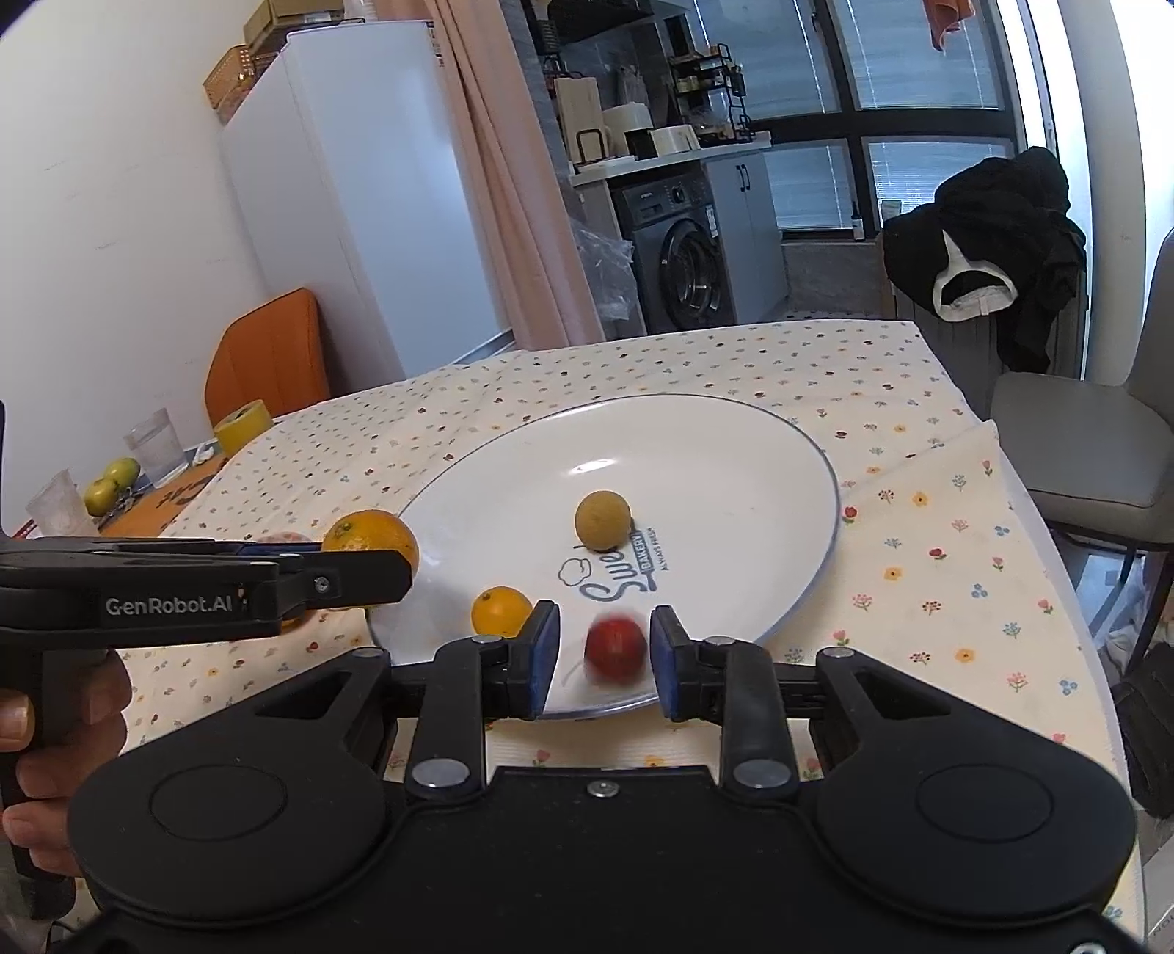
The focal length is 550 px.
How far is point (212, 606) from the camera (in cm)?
10.7
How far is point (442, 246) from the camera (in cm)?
109.7
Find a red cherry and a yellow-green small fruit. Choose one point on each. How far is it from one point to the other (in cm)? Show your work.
Red cherry: at (617, 647), depth ≈ 16.2 cm
Yellow-green small fruit: at (605, 514), depth ≈ 24.9 cm
Gap across the image ≈ 3.6 cm
Depth gap = 24.9 − 16.2 = 8.7 cm
Distance = √(gap across the image² + depth gap²) = √(3.6² + 8.7²) = 9.4 cm
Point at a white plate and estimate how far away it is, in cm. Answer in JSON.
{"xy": [731, 494], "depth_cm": 25.5}
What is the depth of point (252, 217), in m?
1.087
